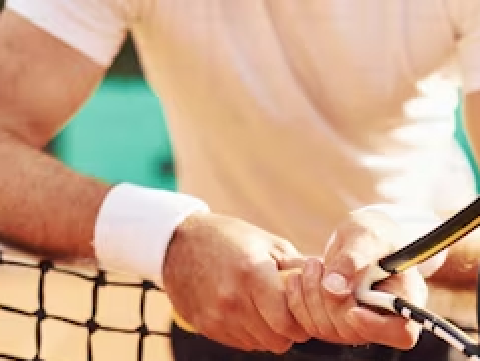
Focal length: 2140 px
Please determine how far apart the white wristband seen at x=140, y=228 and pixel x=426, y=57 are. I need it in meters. Around 0.32 meters.
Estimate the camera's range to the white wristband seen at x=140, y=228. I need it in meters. Around 1.60 meters.
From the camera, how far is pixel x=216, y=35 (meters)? Around 1.75 meters.
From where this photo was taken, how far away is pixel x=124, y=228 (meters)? Around 1.61 meters.
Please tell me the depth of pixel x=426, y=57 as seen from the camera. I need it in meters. Around 1.78 meters.
